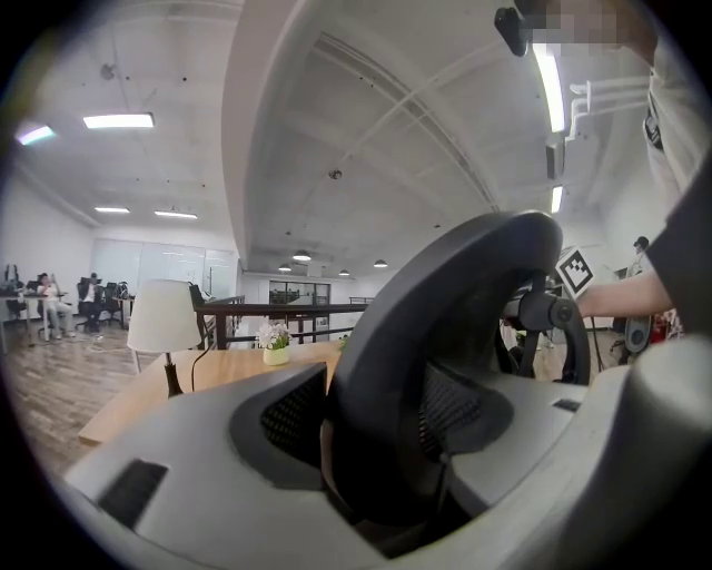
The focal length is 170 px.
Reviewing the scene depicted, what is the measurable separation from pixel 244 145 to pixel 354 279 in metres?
6.03

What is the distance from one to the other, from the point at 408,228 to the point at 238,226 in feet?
16.18

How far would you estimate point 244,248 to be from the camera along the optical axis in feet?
11.50

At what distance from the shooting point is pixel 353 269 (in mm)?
6764

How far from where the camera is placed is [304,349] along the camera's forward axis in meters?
1.00

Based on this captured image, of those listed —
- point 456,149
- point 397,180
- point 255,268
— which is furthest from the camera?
point 255,268

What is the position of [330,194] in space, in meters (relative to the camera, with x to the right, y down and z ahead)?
(-0.744, -2.069, 3.636)

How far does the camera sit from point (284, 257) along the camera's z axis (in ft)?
20.96

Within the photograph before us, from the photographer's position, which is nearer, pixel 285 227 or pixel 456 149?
pixel 456 149

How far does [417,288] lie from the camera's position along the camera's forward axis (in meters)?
0.09

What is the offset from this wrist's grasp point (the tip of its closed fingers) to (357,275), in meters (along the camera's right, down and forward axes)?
(-0.211, -0.330, 6.674)

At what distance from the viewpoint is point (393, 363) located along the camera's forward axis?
3.44 inches

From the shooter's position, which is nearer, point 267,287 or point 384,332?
point 384,332

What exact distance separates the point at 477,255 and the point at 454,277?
19 millimetres

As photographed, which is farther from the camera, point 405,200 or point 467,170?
point 405,200

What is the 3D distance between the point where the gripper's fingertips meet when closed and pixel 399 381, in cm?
2.5

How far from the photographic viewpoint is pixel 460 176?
289.1 cm

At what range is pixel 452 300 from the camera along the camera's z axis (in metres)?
0.09

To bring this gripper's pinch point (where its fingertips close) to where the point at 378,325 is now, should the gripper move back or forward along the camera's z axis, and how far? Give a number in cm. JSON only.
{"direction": "back", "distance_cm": 2.0}

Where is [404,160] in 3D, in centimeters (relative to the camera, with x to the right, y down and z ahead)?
(76.6, -224.0, 265.0)

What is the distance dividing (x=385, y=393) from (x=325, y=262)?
6.83 m

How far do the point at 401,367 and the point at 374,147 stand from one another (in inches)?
127.72

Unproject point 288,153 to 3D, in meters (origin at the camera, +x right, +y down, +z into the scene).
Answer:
(-1.269, -2.220, 2.320)

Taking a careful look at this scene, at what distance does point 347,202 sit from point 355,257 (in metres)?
3.01

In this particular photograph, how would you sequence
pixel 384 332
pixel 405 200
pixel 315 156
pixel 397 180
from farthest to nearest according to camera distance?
pixel 405 200
pixel 397 180
pixel 315 156
pixel 384 332

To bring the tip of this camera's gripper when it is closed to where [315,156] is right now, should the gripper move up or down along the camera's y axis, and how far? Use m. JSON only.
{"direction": "up", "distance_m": 2.263}

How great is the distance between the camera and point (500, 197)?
321.2cm
